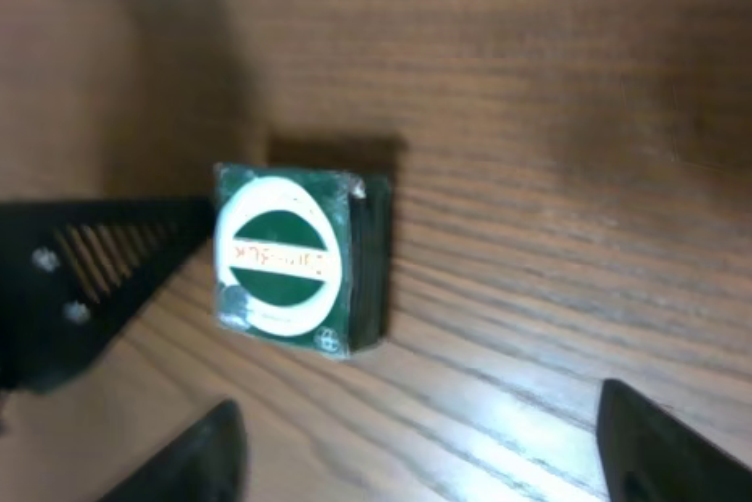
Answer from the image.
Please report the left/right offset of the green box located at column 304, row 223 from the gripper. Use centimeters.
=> 3.5cm left
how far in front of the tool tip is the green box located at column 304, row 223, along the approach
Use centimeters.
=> 8.9cm
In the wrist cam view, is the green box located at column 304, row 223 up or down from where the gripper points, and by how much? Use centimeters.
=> 0.5cm up
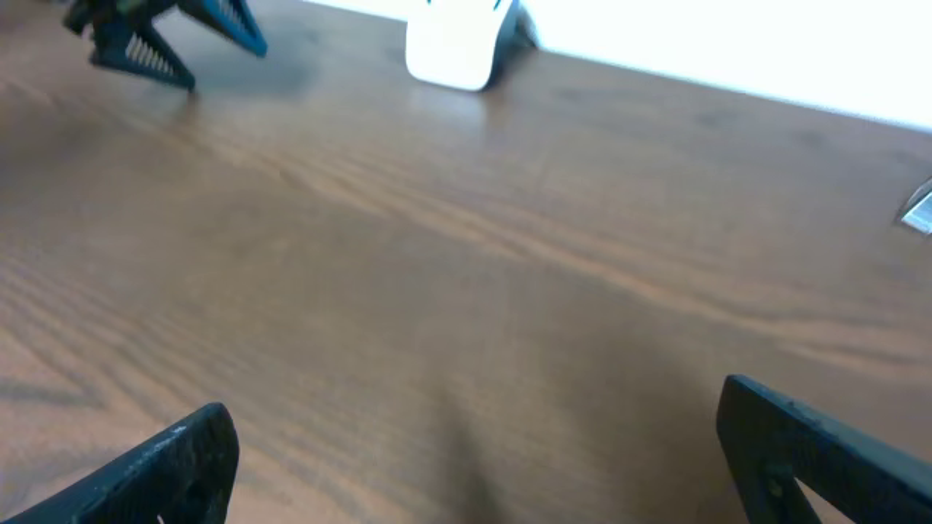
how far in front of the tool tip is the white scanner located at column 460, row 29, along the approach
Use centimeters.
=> 40.5cm
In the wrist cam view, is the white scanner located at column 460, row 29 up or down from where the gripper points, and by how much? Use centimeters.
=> 8.4cm up
